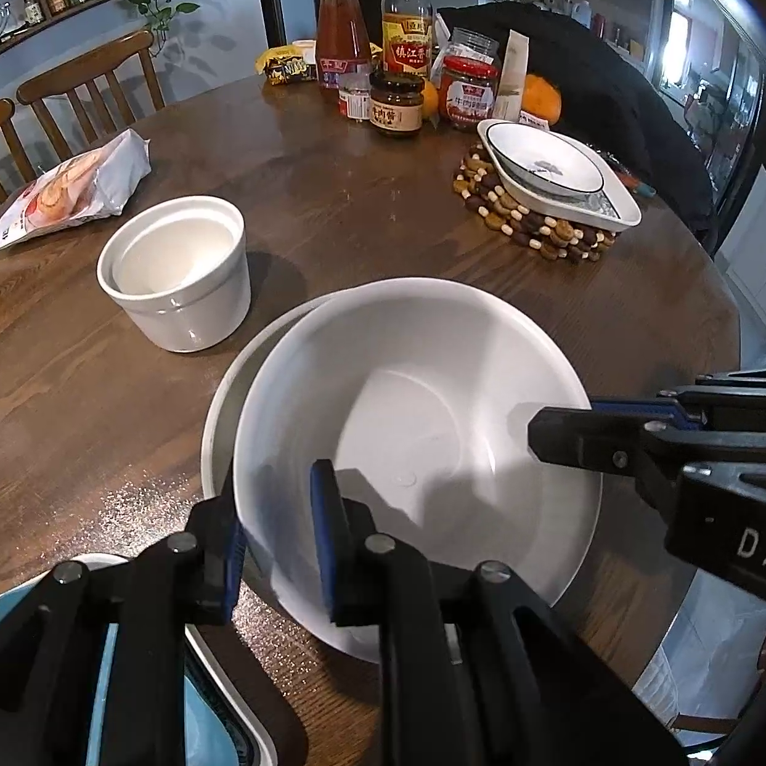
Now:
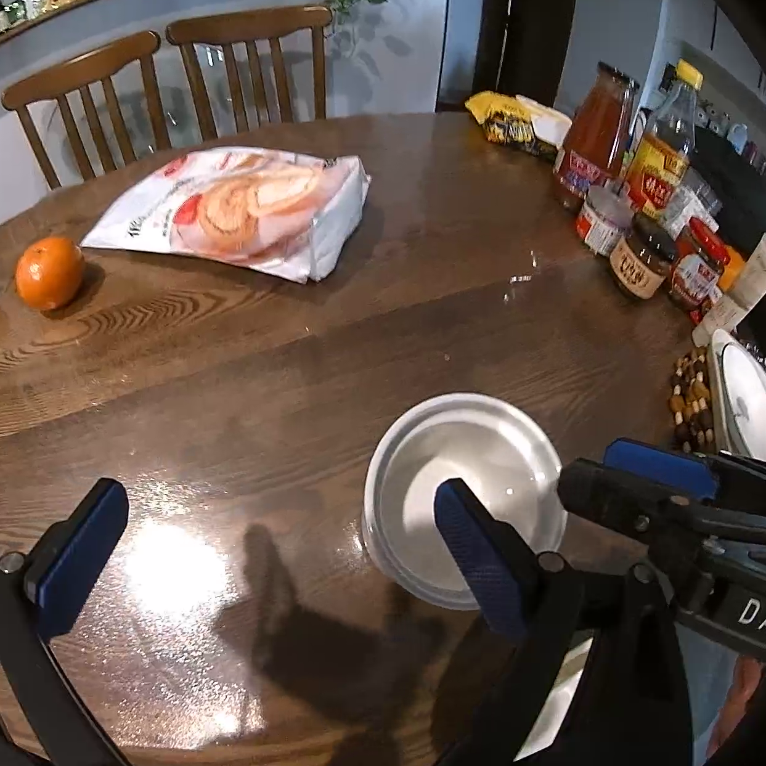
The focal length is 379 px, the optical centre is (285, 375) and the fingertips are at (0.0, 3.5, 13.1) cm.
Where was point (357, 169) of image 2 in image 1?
[128, 135]
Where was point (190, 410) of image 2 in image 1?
[44, 315]
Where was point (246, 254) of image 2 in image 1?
[67, 214]
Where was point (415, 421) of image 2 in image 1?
[130, 238]
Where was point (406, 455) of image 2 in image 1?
[138, 261]
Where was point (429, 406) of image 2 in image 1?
[137, 222]
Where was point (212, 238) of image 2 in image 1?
[47, 213]
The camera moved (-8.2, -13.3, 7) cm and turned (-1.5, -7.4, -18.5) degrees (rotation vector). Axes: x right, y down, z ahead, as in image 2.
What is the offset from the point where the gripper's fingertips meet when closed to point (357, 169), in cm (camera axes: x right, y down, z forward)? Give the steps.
Same point in image 1: (128, 135)
Lens distortion: too large to triangulate
Depth ~ 23.3 cm
Right of the camera ~ 5.0 cm
Down from the camera ~ -14.4 cm
Offset = (right, down, depth) - fingertips = (5.0, -14.4, 23.3) - (0.0, 3.5, 13.1) = (5.0, -17.9, 10.2) cm
Between the fingers? no
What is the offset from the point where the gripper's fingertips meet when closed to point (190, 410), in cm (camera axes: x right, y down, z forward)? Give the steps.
Same point in image 1: (44, 315)
Lens distortion: too large to triangulate
Depth ~ 21.5 cm
Right of the camera ~ -5.6 cm
Down from the camera ~ 2.1 cm
Offset = (right, down, depth) - fingertips = (-5.6, 2.1, 21.5) - (0.0, 3.5, 13.1) = (-5.6, -1.4, 8.4) cm
Between the fingers? no
